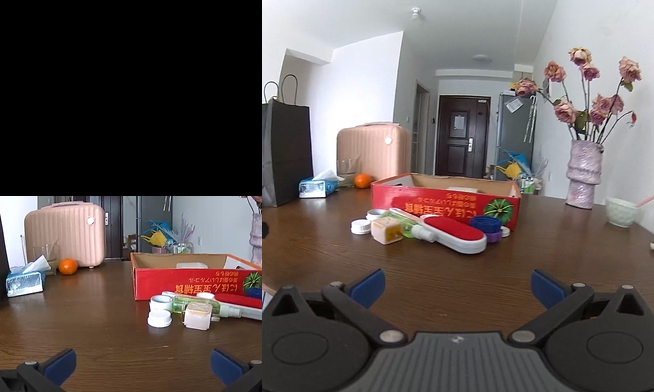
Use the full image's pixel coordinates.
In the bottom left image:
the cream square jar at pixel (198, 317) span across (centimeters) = 4
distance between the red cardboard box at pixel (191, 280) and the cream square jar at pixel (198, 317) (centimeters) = 13
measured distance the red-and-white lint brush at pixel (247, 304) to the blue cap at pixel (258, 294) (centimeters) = 6
